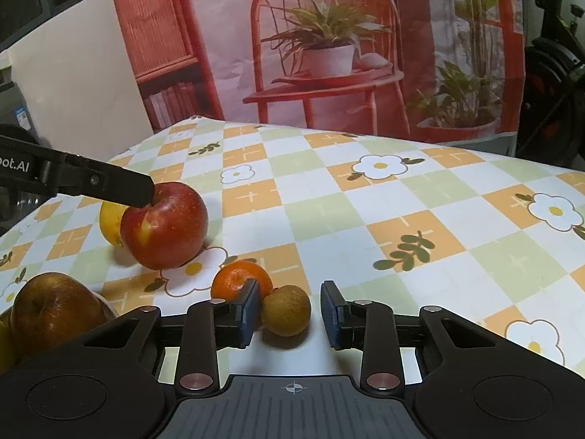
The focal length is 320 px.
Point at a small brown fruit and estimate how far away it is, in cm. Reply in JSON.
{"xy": [286, 309], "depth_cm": 15.9}
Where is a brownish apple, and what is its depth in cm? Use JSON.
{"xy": [53, 307], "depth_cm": 13.5}
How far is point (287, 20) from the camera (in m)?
0.712
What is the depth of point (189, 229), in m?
0.214
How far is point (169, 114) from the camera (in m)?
0.802
